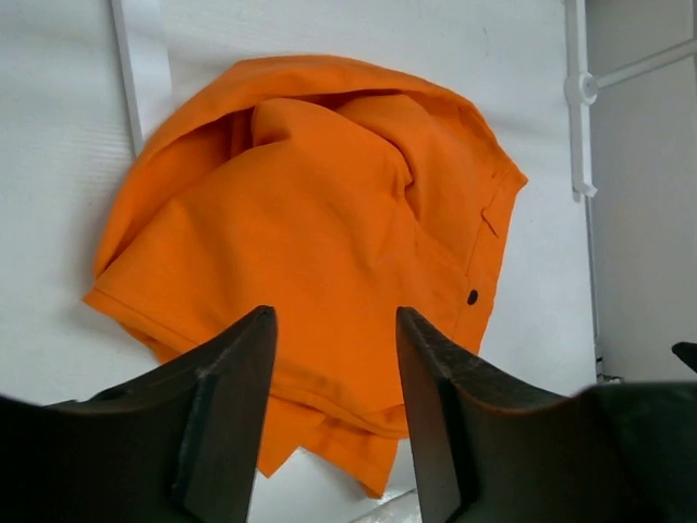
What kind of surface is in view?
A plain white surface

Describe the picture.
A crumpled orange garment with a dark button lies on a white surface in front of two black gripper fingers.

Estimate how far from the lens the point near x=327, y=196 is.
334 mm

